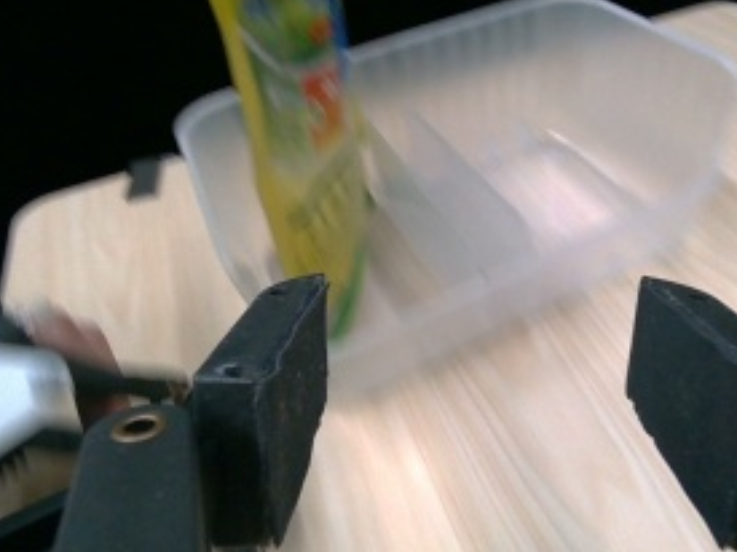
the container at [607, 113]/the pouch at [293, 100] farther from lens: container
distant one of the spot at [309, 95], the spot at [572, 194]: spot at [572, 194]
estimated depth of the spot at [73, 263] (centimeters): 37.9
the spot at [671, 25] distance to camera (centimeters): 47.9
the spot at [682, 266] depth from viewpoint (centimeters): 28.9
depth reading for the spot at [119, 132] (centimeters): 90.5
